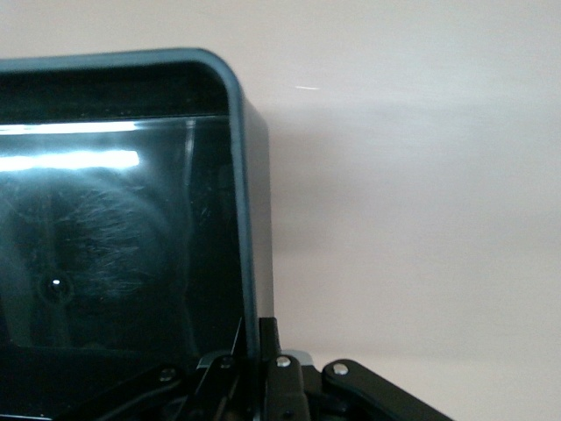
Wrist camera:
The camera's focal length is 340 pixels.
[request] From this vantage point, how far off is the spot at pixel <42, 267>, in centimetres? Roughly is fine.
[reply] 23 cm
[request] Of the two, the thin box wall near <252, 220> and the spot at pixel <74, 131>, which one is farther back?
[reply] The spot at pixel <74, 131>
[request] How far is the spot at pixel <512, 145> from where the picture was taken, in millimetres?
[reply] 319 mm
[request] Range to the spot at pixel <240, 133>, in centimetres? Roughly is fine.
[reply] 11 cm
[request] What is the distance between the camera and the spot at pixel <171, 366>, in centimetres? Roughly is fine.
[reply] 11 cm
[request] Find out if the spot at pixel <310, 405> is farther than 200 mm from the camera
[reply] No
